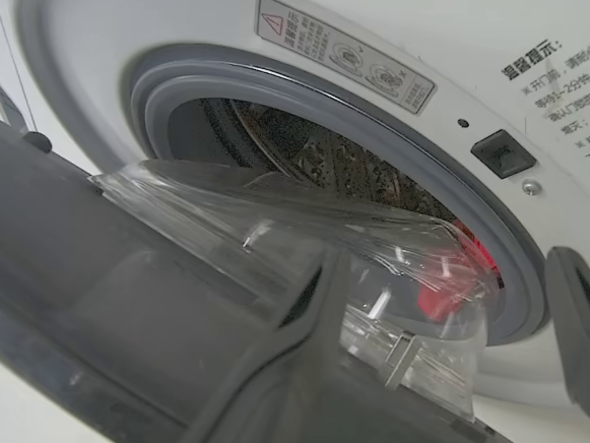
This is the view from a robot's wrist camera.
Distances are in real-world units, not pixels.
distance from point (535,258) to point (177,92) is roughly 23.1 centimetres
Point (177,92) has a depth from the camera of 32.4 centimetres.
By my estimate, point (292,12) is 20.8 centimetres from the camera.
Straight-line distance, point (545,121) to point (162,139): 31.1 centimetres.
